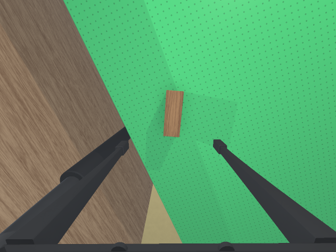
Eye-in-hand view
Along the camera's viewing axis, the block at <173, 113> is 0.33 m out.
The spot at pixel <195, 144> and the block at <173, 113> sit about 0.14 m from each other.
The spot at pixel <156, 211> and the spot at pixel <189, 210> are 1.43 m apart.
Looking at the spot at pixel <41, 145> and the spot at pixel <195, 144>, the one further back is the spot at pixel <41, 145>.
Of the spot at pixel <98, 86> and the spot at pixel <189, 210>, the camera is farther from the spot at pixel <98, 86>.
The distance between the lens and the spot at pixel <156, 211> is 1.67 m.
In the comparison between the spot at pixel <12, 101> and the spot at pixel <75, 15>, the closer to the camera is the spot at pixel <75, 15>.
